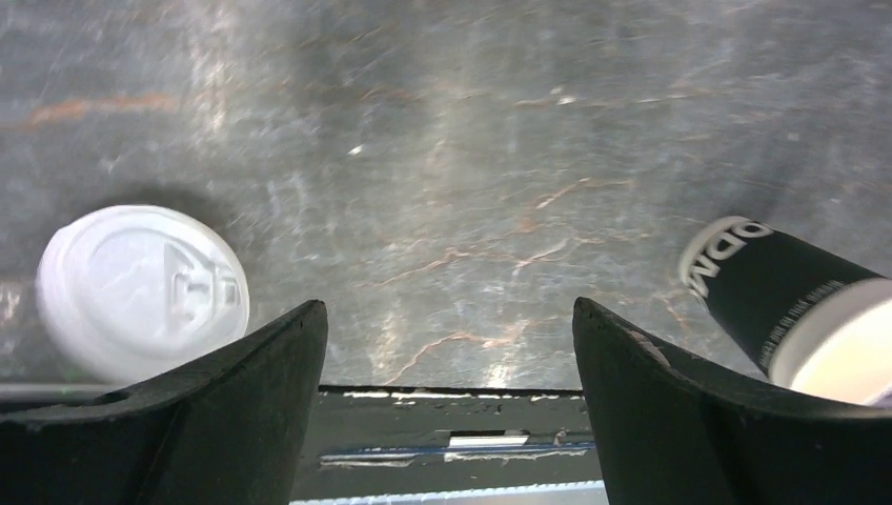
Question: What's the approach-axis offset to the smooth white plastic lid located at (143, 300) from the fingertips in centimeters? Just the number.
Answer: 5

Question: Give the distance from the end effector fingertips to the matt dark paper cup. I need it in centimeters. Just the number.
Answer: 20

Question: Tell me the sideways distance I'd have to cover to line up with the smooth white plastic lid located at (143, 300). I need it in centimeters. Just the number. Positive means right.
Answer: -16

